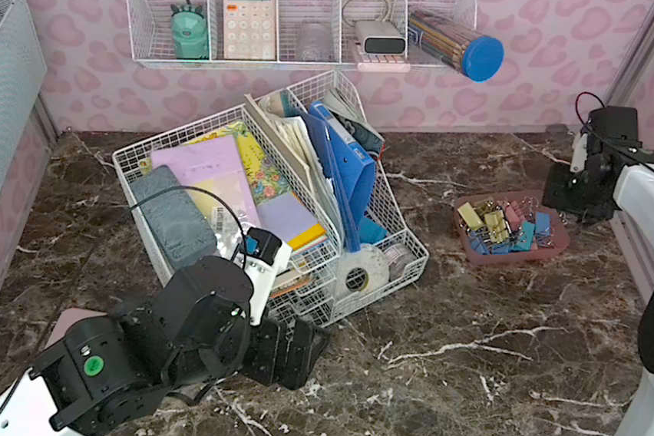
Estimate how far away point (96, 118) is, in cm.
124.2
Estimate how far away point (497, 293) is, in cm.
98.8
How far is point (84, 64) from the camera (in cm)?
113.4
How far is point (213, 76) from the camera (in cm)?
116.9
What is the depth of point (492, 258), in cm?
102.3
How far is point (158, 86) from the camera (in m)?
1.17
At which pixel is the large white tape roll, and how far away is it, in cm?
(375, 265), 94.9 cm
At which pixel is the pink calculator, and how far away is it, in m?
(249, 9), 0.963 m
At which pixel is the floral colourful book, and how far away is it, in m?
(263, 178), 0.881 m
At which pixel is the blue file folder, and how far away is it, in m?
(348, 169), 0.895 m
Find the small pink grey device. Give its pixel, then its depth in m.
(380, 45), 0.908 m
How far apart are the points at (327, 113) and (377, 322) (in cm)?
35.6
